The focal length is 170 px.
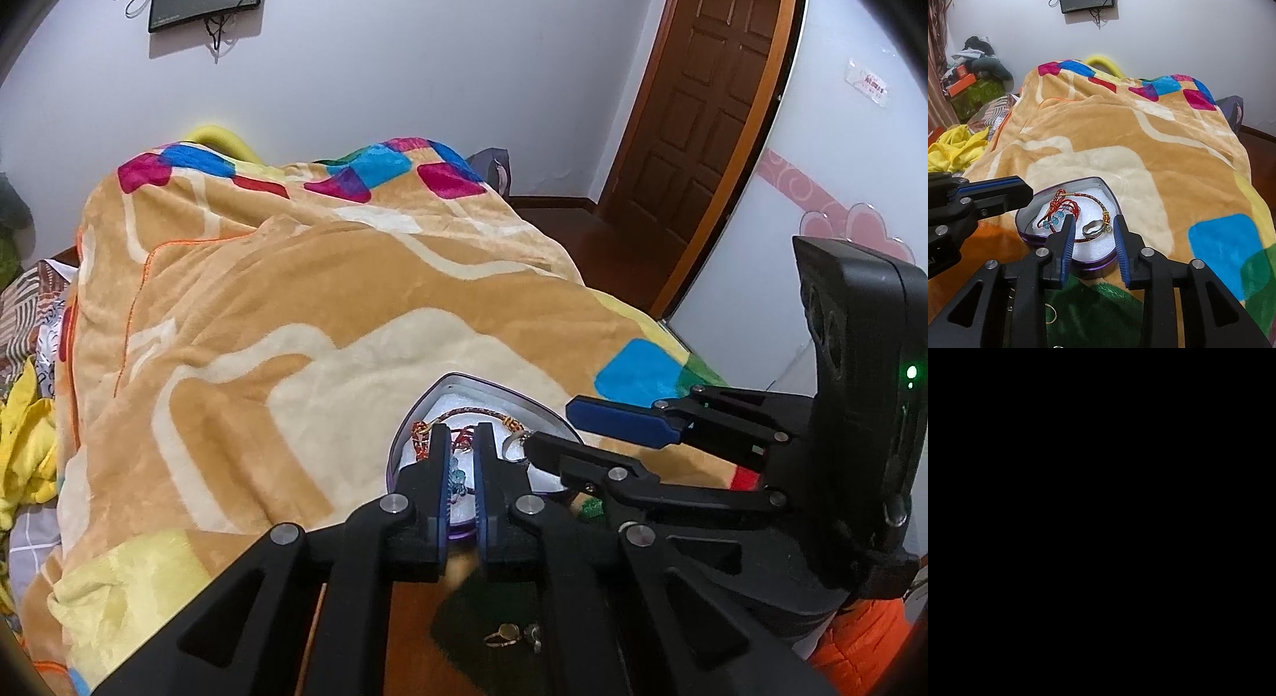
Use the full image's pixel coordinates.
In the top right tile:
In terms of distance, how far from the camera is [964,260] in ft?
0.37

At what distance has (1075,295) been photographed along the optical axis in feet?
0.38

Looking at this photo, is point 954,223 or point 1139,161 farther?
point 1139,161

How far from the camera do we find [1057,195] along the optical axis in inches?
6.70

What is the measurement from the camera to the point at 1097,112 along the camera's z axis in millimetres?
277

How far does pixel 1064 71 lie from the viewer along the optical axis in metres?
0.49

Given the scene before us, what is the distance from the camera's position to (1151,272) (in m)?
0.06

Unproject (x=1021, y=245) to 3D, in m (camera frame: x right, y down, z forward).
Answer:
(-0.083, 0.075, 0.150)

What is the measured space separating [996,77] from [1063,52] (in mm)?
728

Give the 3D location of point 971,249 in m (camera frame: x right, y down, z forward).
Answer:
(-0.139, 0.081, 0.127)

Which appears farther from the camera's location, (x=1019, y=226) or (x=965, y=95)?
(x=965, y=95)

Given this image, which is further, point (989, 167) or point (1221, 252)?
point (989, 167)

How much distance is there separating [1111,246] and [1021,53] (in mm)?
1686

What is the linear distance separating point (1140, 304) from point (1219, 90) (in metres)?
1.55

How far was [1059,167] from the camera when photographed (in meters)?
0.23

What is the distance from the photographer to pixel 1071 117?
278 millimetres

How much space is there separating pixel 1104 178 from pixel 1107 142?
0.06 metres
